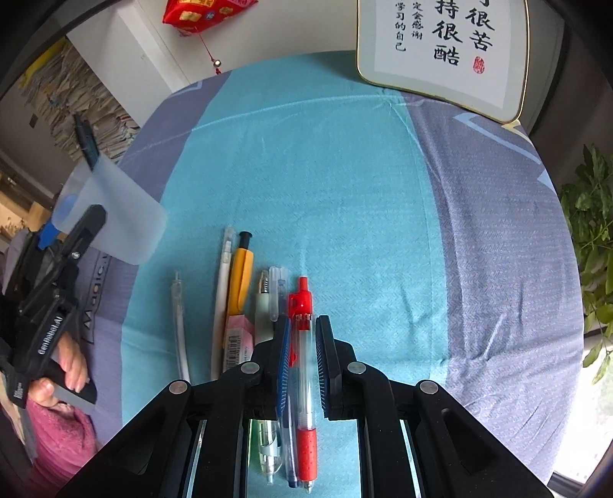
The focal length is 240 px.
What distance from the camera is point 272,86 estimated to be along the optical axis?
0.24m

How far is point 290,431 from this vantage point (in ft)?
0.37

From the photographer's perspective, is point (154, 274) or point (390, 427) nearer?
point (390, 427)

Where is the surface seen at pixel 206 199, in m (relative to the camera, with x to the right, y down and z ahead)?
(-0.088, -0.056, 0.192)

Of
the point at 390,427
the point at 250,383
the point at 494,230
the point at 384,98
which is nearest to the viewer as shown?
the point at 390,427

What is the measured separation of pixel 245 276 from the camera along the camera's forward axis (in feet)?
0.49

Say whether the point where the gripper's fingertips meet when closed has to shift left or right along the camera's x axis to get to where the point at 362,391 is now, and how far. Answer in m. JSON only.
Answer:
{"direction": "right", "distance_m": 0.018}

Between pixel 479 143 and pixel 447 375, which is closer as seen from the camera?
pixel 447 375

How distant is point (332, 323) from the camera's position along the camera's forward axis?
0.14 metres

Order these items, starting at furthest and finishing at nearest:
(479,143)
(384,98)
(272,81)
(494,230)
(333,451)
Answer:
(272,81) > (384,98) > (479,143) > (494,230) > (333,451)

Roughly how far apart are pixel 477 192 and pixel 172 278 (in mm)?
252

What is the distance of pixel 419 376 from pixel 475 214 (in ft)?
0.39

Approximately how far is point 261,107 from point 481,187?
0.24m

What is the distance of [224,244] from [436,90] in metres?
0.26

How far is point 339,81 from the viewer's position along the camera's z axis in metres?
0.22

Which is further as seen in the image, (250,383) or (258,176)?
(258,176)

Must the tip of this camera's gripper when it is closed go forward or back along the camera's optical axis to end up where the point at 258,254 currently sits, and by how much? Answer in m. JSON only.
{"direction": "forward", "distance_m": 0.032}

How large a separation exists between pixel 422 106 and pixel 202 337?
28.6 cm

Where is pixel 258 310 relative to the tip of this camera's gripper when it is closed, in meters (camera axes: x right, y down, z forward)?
(-0.029, -0.007, 0.009)

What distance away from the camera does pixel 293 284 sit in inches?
5.83

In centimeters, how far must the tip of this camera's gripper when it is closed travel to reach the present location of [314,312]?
1.3

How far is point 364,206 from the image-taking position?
15.6cm

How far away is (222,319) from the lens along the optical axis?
145 millimetres

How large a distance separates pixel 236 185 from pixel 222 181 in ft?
0.06

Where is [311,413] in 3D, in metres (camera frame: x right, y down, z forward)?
(0.004, 0.086, 0.114)

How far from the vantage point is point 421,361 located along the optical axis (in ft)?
0.38

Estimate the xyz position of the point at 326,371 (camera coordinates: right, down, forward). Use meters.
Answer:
(0.008, 0.039, 0.079)
